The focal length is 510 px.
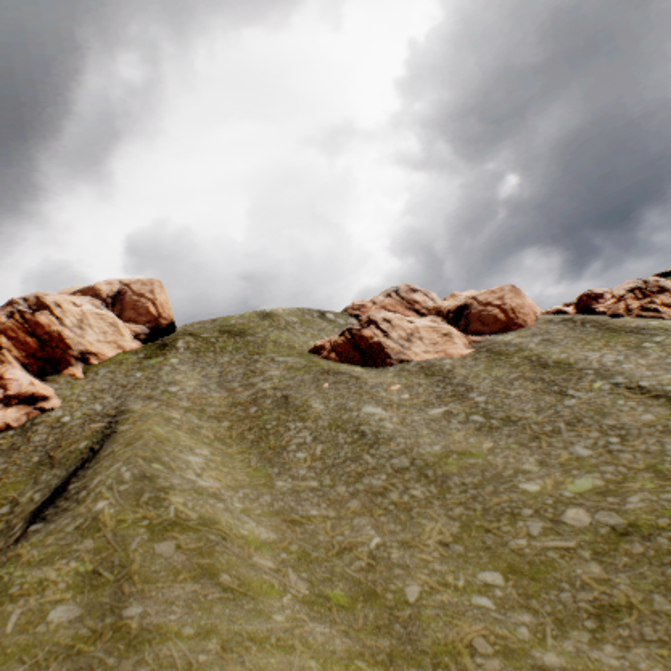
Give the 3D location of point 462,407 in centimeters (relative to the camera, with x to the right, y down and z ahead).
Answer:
(976, 547, 4035)

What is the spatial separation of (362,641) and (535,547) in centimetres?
909

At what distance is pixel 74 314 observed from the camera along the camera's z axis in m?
64.1

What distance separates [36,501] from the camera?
35.0m

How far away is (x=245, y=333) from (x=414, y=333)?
77.3ft

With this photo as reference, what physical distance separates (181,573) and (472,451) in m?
18.9

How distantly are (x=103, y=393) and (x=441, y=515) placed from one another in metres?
38.9

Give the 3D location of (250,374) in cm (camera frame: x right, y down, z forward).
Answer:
(-911, 398, 5516)

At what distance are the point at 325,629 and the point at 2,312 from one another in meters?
55.8

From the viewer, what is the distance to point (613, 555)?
74.7ft

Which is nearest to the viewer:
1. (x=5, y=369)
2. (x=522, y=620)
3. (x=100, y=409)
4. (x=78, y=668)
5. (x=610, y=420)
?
(x=78, y=668)

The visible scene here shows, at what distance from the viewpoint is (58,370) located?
196 feet

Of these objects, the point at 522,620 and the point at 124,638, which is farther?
the point at 522,620

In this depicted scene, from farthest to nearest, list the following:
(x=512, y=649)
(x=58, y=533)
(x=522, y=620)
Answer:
(x=58, y=533), (x=522, y=620), (x=512, y=649)

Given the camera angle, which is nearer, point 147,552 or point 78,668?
point 78,668

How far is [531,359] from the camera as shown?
4574cm

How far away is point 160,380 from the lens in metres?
54.8

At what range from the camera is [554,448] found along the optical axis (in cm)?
3189

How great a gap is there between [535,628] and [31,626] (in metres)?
18.7

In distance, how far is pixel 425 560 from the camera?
2459 cm

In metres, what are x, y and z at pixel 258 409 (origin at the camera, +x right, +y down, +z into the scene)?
(-6.72, 6.30, 45.18)

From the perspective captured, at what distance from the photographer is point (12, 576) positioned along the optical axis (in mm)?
22525

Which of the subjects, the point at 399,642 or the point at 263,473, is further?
the point at 263,473
